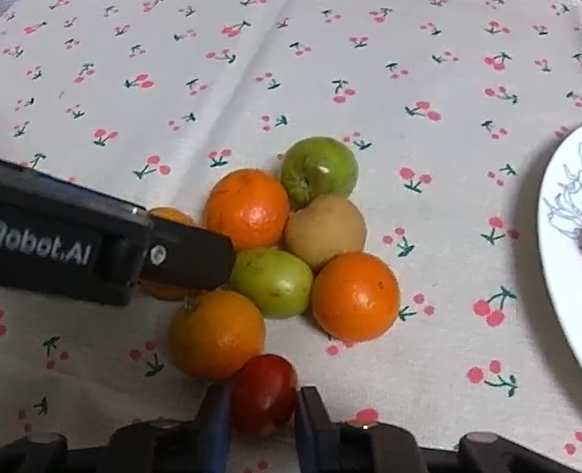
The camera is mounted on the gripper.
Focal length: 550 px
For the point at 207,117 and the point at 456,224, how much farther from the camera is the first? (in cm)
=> By about 4.7cm.
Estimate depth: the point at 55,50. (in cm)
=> Close to 32.8cm.
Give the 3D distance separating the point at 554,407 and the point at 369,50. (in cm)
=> 21.1cm or so.
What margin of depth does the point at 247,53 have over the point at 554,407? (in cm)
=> About 13.2cm further away.
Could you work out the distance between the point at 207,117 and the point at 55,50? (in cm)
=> Close to 14.4cm.
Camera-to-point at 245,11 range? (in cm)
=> Roughly 33.0cm from the viewpoint.
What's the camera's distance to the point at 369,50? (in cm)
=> 29.6cm or so.
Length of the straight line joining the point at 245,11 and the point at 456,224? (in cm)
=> The distance is about 20.0cm.
